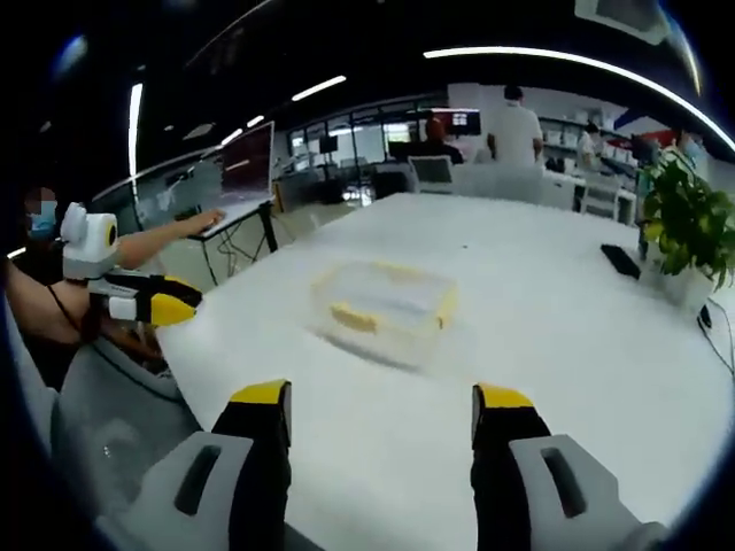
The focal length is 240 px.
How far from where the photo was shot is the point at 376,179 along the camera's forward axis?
15.033ft

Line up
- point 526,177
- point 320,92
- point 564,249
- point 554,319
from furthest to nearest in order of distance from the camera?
point 320,92, point 526,177, point 564,249, point 554,319

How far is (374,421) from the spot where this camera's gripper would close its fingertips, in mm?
127

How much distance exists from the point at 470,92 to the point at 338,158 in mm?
3421

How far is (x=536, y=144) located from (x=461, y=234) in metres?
2.177

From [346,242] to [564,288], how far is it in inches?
21.33

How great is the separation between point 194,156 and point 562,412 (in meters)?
6.402

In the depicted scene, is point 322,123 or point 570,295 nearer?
point 570,295

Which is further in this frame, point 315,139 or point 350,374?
point 315,139

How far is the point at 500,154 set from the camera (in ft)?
6.744

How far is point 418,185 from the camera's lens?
7.383 feet

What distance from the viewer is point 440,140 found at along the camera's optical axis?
2037 mm

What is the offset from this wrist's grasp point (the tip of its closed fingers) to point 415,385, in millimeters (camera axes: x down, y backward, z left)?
(63, -125, -31)

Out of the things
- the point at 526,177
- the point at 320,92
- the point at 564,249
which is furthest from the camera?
the point at 320,92

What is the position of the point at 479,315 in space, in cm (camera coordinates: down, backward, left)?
(5.4, -33.9, -15.2)

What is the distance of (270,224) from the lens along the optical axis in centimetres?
86.8

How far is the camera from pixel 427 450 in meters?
0.182

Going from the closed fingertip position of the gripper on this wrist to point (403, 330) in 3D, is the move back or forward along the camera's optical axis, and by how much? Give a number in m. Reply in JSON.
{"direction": "forward", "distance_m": 0.118}

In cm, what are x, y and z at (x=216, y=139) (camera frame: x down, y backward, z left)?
(-340.2, -424.2, 391.5)

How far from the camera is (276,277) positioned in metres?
0.527

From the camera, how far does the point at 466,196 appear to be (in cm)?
103.5

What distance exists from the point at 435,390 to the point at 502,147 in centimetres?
260.6

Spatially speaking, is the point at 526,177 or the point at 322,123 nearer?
the point at 526,177

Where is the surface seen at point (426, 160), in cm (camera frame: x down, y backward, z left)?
(-112.0, -207.0, -46.2)

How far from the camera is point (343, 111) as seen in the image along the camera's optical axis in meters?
4.507

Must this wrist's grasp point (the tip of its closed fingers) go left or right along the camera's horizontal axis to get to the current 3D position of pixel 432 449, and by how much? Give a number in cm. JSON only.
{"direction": "right", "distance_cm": 4.0}

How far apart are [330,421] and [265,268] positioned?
0.470 meters
